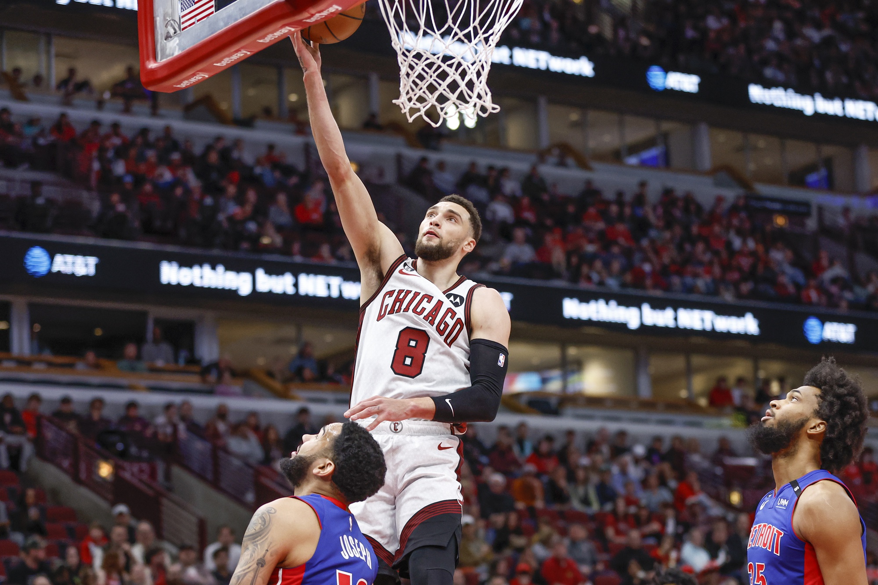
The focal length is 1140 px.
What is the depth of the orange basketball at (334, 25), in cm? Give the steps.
Edge pixels: (301, 36), (365, 8)
Real span ≈ 28.8 cm
Apparent span = √((365 - 301)² + (36 - 8)²) = 70 px
Distance from the camera = focal length · real span / apparent span = 1140 · 28.8 / 70 = 469.0 cm
